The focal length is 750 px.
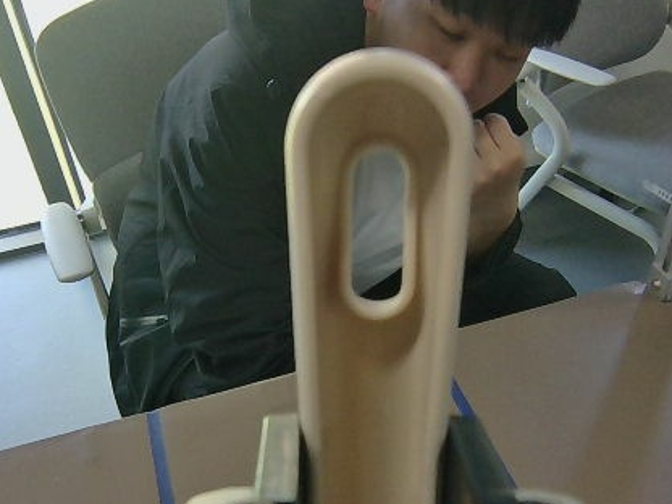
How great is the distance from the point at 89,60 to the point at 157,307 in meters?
0.419

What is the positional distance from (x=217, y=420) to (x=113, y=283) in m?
0.652

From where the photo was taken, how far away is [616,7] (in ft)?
5.419

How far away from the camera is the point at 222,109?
2.745ft

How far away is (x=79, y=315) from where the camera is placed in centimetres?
196.8

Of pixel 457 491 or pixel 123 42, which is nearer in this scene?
pixel 457 491

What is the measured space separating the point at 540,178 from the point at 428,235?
149.5cm

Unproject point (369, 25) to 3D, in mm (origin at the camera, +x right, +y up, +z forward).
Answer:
(35, 243, 817)

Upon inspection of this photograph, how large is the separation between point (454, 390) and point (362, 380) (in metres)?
0.470

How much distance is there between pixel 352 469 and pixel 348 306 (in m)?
0.037

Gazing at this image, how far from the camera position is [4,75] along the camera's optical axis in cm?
180.2

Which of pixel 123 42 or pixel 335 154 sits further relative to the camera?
pixel 123 42

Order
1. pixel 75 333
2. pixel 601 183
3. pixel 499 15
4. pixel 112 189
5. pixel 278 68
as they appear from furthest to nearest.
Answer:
pixel 75 333
pixel 601 183
pixel 112 189
pixel 278 68
pixel 499 15

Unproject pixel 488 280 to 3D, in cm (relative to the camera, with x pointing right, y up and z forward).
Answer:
(21.8, -4.1, 107.3)

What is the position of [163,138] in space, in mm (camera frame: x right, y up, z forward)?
(-217, 143, 945)

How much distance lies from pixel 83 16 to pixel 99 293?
1.411ft

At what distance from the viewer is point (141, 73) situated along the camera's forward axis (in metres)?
1.206

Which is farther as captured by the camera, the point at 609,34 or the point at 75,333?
the point at 75,333

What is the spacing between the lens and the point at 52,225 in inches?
45.89

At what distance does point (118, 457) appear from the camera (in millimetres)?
566

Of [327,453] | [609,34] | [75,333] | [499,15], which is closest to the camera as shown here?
[327,453]

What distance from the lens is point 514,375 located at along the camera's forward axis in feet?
1.996

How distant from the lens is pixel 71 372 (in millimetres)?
1798
